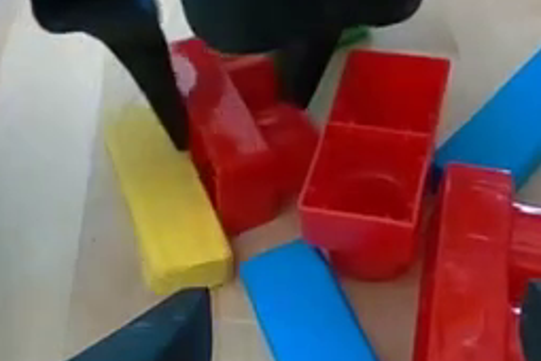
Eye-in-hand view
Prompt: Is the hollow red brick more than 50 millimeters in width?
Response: no

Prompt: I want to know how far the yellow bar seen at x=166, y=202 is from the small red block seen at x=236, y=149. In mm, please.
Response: 30 millimeters

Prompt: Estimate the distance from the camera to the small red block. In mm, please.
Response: 207 millimeters

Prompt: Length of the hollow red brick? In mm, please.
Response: 69 millimeters

